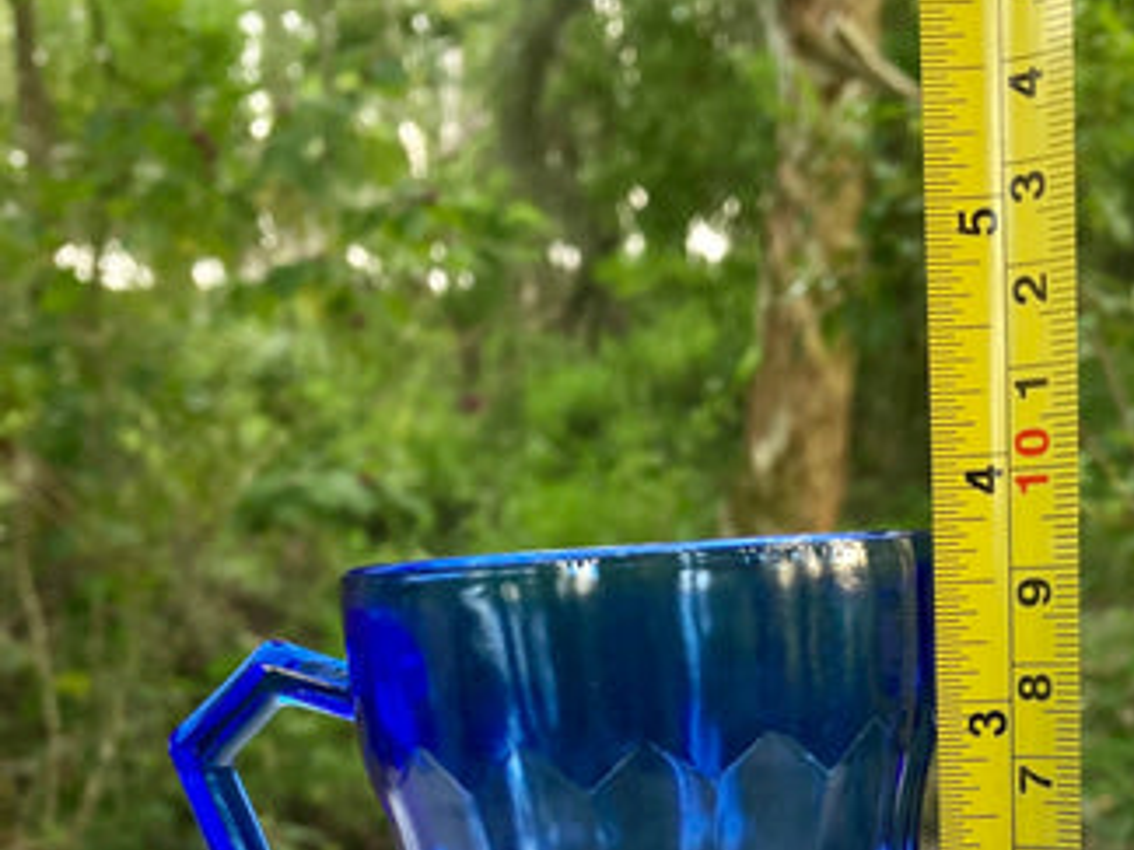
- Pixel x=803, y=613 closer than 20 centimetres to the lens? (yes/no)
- No.
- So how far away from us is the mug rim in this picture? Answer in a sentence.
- The camera is 27 centimetres from the mug rim.
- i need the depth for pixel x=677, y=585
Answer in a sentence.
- It's about 27 centimetres away.
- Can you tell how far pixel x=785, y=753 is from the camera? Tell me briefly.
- 28 centimetres or so.
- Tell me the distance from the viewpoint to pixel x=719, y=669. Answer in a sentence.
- It's 27 centimetres away.
